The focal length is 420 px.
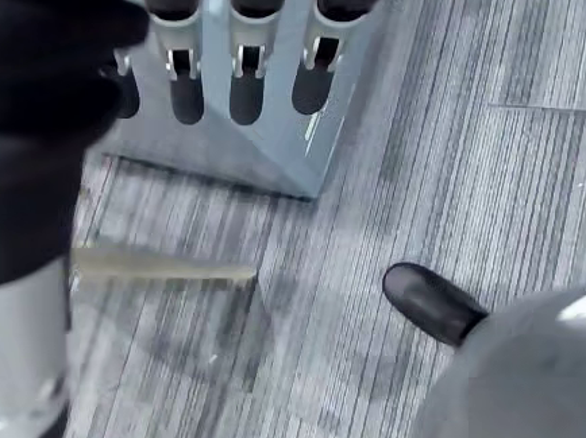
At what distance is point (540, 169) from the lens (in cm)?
56.2

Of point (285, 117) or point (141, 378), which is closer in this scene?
point (285, 117)

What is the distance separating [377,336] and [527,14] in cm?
47.6

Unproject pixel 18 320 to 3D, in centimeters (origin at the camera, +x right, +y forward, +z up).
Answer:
(-4.3, 6.2, -1.6)

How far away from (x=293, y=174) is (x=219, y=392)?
1.121ft

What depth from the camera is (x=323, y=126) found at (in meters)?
0.594

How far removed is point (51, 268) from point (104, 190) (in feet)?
2.528

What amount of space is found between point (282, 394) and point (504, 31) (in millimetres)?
584

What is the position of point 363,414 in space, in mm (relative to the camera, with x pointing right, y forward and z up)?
(89, 569, -252)

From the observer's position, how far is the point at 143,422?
64.9 cm

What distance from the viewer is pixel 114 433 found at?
25.93 inches

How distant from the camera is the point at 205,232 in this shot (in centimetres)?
67.1

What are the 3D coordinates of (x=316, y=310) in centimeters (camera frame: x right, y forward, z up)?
(3.2, 60.6, -12.9)

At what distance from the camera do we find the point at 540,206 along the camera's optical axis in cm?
55.3

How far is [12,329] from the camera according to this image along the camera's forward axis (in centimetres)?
6.2

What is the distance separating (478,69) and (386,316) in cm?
35.7

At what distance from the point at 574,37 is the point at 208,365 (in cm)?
66.9

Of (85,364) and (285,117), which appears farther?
(85,364)

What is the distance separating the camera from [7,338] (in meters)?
0.062

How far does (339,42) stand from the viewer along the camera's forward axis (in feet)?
0.450
